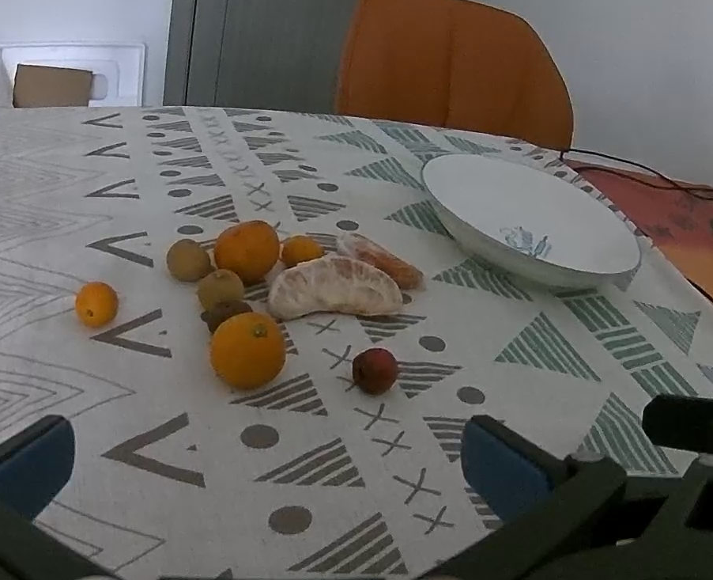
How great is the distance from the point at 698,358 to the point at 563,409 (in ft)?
0.546

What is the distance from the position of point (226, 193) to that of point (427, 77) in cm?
52.1

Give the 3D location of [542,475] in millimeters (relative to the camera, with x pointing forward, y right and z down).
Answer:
(101, 35, 34)

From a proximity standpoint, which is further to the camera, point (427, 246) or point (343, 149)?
point (343, 149)

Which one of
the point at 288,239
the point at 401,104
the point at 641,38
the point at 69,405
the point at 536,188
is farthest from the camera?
the point at 641,38

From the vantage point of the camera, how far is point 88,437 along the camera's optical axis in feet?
0.759

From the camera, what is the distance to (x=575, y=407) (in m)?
0.326

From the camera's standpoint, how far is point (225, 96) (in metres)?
1.664

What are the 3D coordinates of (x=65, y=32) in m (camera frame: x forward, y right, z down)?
(1.433, -0.817, -0.750)

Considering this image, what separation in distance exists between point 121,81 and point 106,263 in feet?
4.655

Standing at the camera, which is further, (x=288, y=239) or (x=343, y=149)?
(x=343, y=149)

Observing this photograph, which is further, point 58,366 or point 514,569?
point 58,366

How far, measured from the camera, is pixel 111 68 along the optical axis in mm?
1501

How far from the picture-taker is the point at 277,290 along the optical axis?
33.7 cm

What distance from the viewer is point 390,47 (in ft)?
2.691

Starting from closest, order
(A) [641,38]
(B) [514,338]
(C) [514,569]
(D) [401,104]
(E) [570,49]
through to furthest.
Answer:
1. (C) [514,569]
2. (B) [514,338]
3. (D) [401,104]
4. (A) [641,38]
5. (E) [570,49]

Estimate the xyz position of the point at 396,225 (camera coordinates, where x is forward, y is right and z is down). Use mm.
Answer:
(459, 31, -50)

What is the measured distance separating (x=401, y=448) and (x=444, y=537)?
53 millimetres

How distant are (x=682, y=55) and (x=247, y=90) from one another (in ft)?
3.982

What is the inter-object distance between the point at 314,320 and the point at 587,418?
0.562 ft

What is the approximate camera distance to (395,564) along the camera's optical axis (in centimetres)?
21.7

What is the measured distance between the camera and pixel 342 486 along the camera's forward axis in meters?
0.247

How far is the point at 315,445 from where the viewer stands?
263mm
